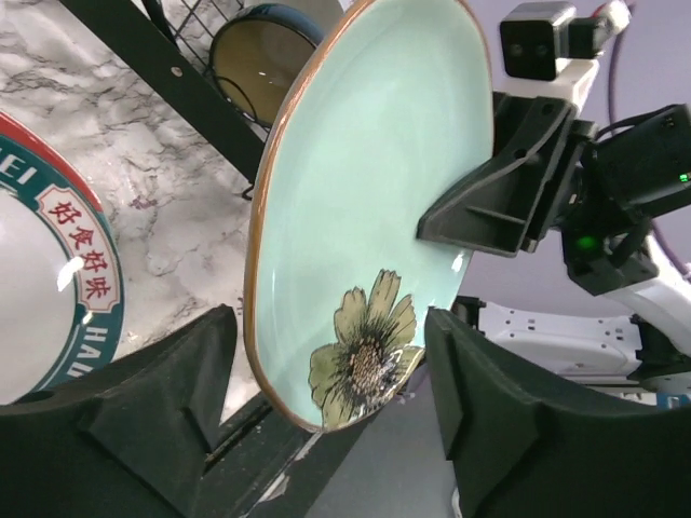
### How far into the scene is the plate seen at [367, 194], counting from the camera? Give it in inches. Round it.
7 in.

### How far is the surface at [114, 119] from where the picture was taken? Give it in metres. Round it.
0.34 m.

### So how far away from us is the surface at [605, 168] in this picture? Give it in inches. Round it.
12 in.

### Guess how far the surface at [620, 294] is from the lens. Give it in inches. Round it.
16 in.

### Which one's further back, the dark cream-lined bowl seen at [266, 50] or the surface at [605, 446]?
The dark cream-lined bowl seen at [266, 50].

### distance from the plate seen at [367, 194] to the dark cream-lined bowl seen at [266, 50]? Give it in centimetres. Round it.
29 cm.

